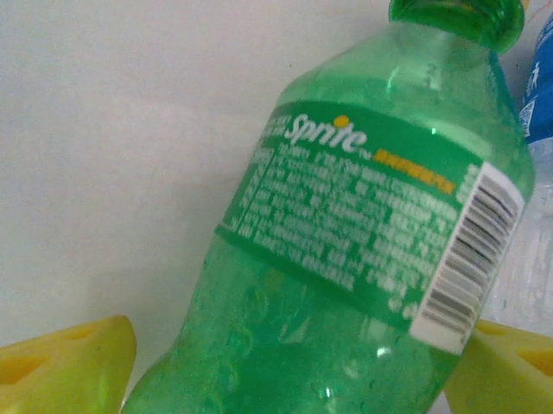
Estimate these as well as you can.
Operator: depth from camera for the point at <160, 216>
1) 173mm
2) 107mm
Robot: 2
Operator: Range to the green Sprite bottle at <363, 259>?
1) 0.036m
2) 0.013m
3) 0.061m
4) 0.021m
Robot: 3
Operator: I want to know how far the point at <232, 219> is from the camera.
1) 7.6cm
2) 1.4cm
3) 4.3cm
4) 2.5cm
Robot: 1
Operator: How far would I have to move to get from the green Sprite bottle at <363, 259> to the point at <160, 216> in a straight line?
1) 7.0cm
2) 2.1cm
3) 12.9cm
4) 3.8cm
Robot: 1
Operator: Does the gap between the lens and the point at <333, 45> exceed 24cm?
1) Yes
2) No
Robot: 2
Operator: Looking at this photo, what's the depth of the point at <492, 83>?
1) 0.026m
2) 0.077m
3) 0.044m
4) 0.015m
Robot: 2
